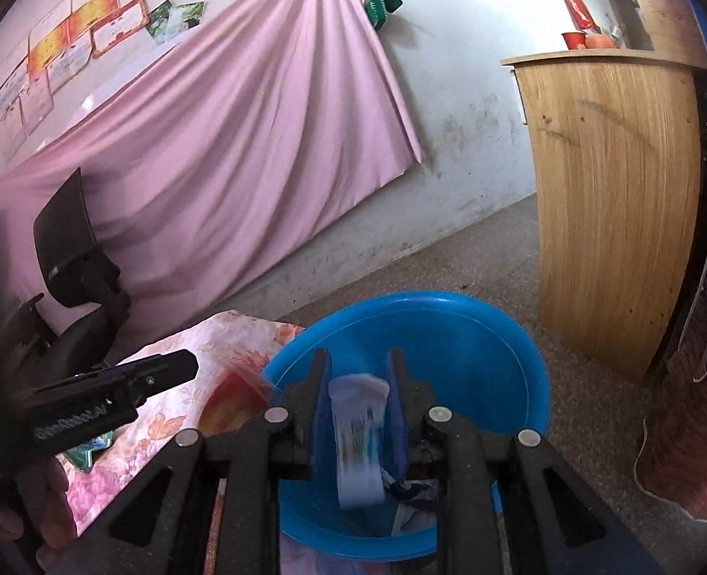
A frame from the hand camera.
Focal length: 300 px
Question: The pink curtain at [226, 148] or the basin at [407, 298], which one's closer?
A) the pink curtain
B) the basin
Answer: B

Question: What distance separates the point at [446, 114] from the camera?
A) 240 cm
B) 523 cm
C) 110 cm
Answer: C

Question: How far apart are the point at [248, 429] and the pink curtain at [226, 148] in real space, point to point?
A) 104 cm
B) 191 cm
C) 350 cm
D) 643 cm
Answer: A

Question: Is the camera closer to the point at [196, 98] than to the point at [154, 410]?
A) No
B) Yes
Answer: A

